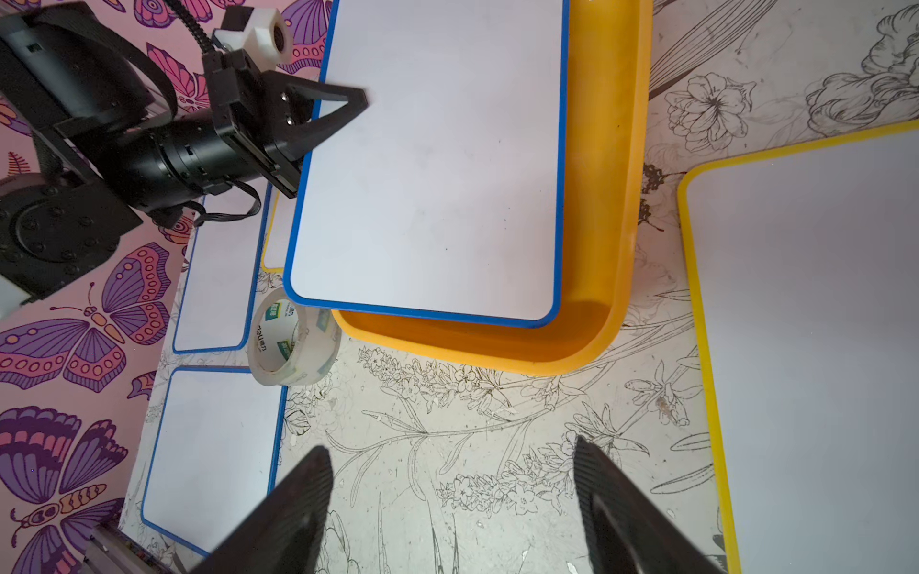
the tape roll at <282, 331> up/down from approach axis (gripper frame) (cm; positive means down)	14.8
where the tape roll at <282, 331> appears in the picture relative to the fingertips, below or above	above
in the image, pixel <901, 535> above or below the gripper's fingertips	below
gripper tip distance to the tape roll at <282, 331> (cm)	37.9
